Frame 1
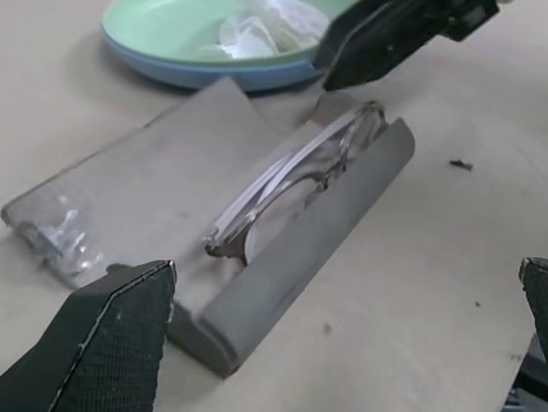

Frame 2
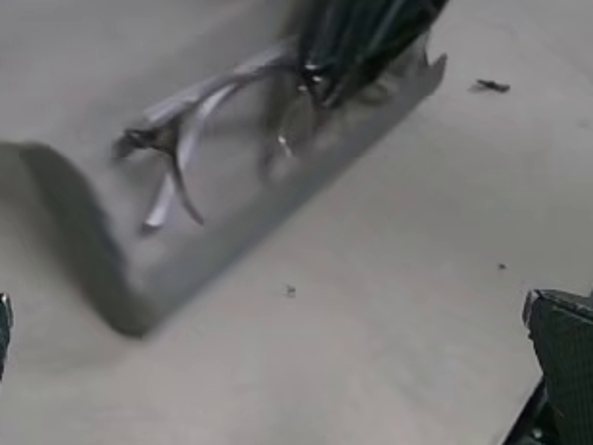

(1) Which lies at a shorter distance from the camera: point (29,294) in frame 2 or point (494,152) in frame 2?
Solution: point (29,294) in frame 2
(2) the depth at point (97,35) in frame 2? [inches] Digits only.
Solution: 8.5
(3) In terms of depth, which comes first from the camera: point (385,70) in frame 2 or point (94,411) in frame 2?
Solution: point (94,411) in frame 2
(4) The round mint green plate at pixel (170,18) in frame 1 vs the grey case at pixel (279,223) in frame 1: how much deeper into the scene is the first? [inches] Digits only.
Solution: 7.5
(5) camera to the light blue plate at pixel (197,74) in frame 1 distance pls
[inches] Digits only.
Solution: 11.8
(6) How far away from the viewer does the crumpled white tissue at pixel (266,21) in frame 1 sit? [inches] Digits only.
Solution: 13.4
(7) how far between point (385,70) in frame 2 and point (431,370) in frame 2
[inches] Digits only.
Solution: 3.7
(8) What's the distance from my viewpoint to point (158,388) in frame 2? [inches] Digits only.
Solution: 7.4
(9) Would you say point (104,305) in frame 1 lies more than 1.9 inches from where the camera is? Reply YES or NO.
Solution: YES.
